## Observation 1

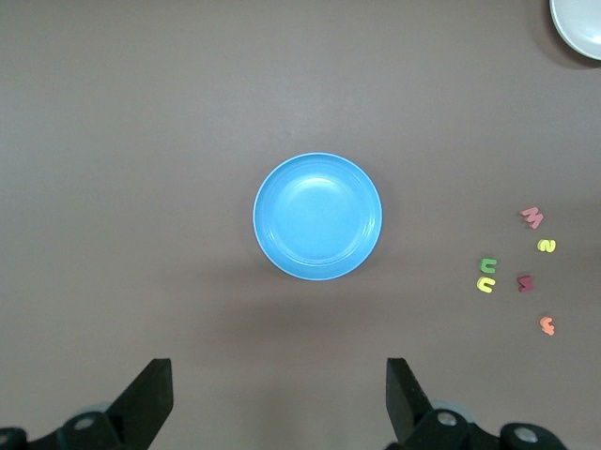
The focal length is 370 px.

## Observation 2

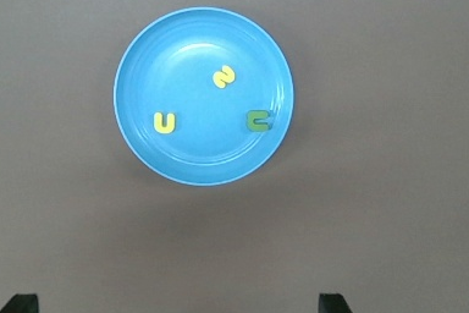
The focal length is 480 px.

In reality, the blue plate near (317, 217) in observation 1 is 198 millimetres wide.
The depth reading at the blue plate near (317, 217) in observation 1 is 578 millimetres.
